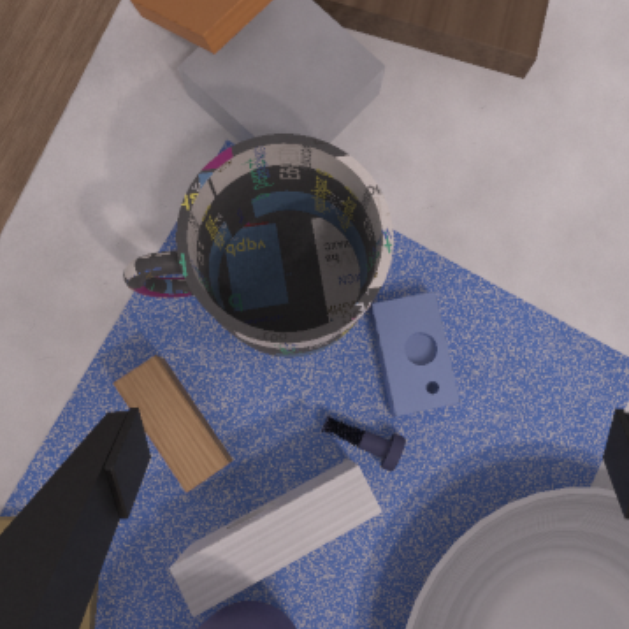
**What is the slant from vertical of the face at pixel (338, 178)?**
1 degree

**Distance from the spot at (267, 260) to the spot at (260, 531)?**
14.3 centimetres

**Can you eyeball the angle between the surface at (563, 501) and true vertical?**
37 degrees

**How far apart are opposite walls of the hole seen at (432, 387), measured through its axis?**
0.7 centimetres

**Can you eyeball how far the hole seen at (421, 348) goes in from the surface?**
0.8 centimetres

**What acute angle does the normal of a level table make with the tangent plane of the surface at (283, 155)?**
1 degree

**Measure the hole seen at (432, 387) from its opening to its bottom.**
1.1 centimetres

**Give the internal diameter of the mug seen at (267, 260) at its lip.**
8.0 centimetres

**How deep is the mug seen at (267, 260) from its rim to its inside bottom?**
8.8 centimetres

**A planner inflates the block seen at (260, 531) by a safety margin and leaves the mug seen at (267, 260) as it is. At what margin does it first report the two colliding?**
5.6 centimetres

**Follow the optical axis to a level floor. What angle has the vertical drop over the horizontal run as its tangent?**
81 degrees

